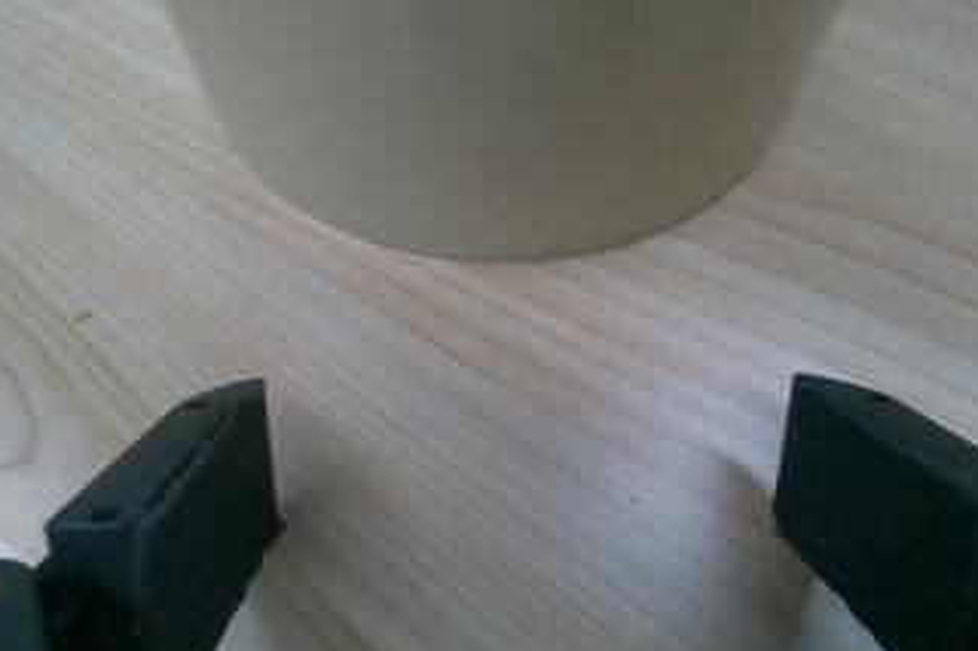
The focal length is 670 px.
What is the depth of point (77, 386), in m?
0.113
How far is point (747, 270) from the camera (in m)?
0.126
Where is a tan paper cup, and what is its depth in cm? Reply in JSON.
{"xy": [478, 129], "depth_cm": 10.0}
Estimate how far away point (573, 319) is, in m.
0.120
